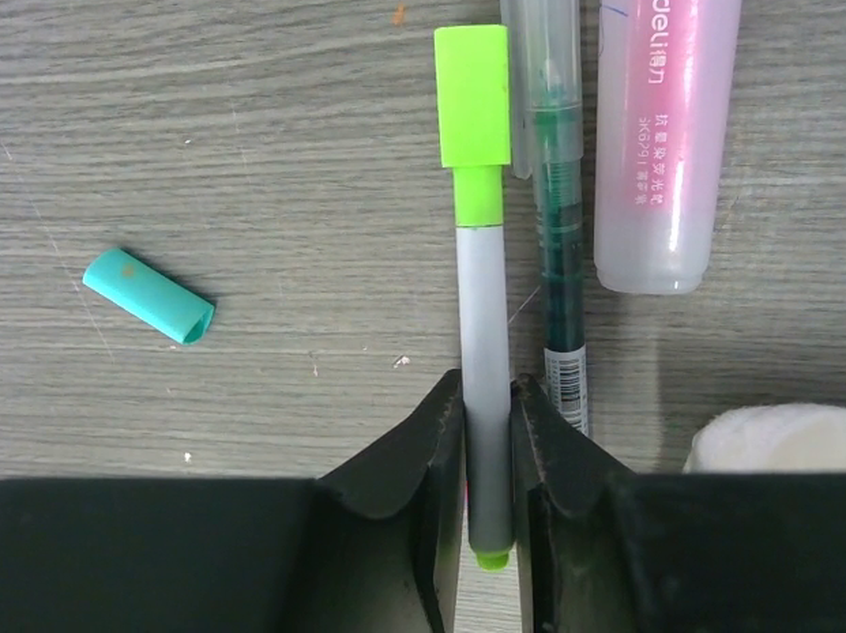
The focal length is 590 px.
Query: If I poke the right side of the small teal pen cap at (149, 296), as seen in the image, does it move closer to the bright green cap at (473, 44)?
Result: no
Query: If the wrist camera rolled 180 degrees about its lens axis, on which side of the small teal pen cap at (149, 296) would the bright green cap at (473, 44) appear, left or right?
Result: left
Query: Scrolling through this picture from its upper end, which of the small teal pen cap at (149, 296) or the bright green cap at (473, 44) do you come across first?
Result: the bright green cap
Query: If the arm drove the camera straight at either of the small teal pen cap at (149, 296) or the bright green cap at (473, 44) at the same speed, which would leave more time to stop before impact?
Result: the small teal pen cap
